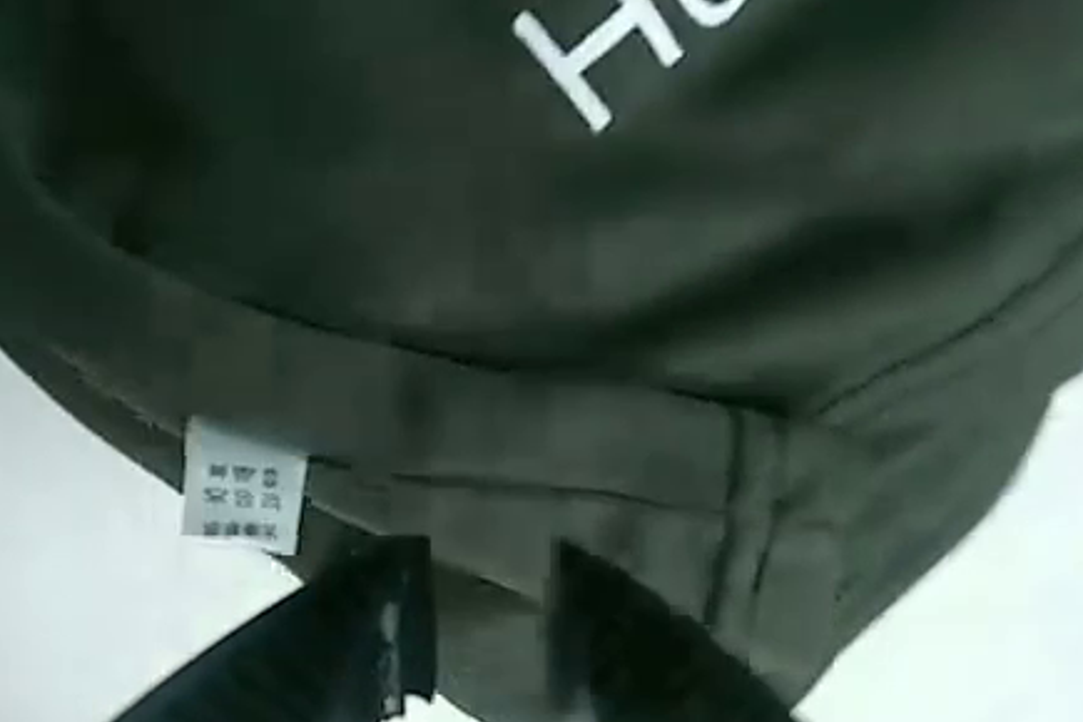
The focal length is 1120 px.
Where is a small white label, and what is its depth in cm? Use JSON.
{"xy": [242, 486], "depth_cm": 15.5}
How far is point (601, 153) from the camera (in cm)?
15.4
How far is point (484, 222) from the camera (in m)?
0.15
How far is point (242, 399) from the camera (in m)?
0.15
